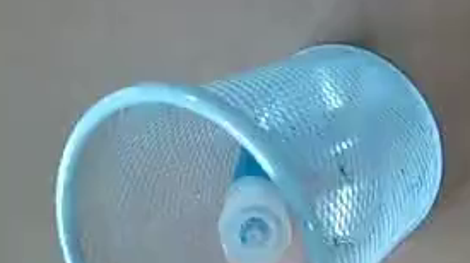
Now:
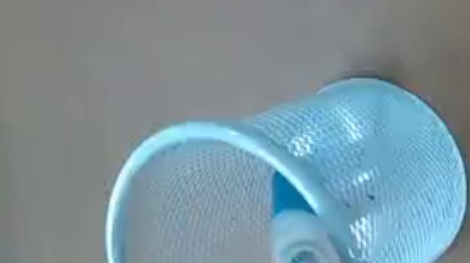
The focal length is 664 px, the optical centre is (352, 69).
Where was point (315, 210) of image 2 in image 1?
[270, 177]
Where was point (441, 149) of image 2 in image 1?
[417, 119]
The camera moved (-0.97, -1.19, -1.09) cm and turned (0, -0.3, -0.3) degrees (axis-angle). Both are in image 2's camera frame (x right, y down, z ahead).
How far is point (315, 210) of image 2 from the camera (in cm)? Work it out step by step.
In image 1: (270, 177)
Lens distortion: small
With the camera's turn undone = (270, 177) rotated by (0, 0.3, 0.3) degrees = (273, 177)
Disparity in x = 273 - 315 = -42 px
Pixels from centre = 273 - 352 = -79 px
Depth = (focal length * move right - pixels from centre * move ahead) / disparity = (664 * (-0.97) - (-79) * (-1.09)) / (-42) = (-644.08 - 86.11) / (-42) = -730.19 / (-42) = 17.4 cm
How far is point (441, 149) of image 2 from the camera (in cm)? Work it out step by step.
In image 1: (417, 119)
Lens distortion: small
With the camera's turn undone = (417, 119) rotated by (0, 0.3, 0.3) degrees = (420, 119)
Disparity in y = 119 - 149 = -30 px
Pixels from centre = 119 - 69 = 50 px
Depth = (focal length * move down - pixels from centre * move ahead) / disparity = (664 * (-1.19) - 50 * (-1.09)) / (-30) = (-790.16 - (-54.5)) / (-30) = -735.66 / (-30) = 24.5 cm
